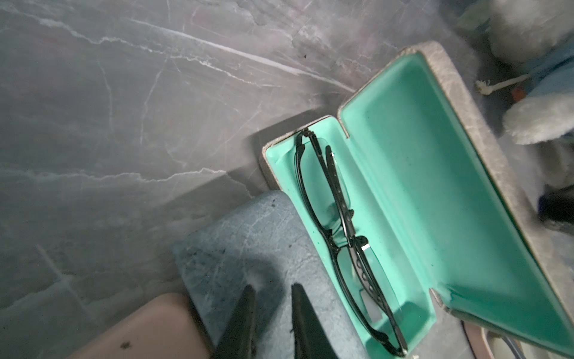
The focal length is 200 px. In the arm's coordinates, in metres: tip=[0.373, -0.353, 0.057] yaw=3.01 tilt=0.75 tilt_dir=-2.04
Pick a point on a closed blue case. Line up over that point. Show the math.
Closed blue case: pixel (242, 243)
Going straight down, the gripper lands at: (278, 290)
Gap right in the image ~ -0.018 m
Gap up in the image ~ 0.021 m
Image right, in the arm's axes = (cos(yaw), sin(yaw)) = (cos(3.01), sin(3.01)) = (-0.991, 0.131)
Image up, in the arm's axes = (-sin(yaw), cos(yaw)) = (-0.131, -0.991)
Move = gap right * image right + gap up * image up = -0.018 * (-0.991, 0.131) + 0.021 * (-0.131, -0.991) = (0.015, -0.023) m
Target = tip + move = (0.373, -0.353) + (0.015, -0.023) = (0.388, -0.376) m
Distance to move = sqrt(0.015**2 + (-0.023)**2) = 0.027 m
Lined up before moving (within 0.02 m)? 0.027 >= 0.02, so no
